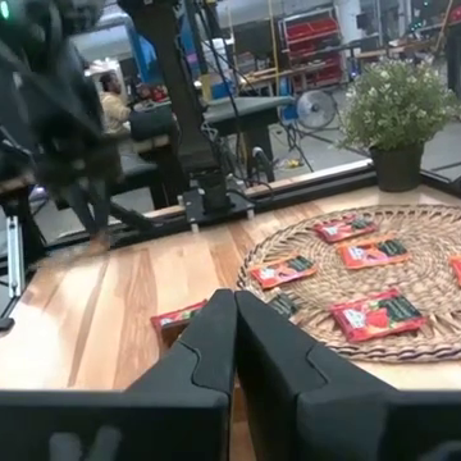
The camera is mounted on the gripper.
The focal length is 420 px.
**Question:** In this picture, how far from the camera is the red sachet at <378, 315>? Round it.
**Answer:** approximately 41 cm

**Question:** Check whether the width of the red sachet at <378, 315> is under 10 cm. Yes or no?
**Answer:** yes

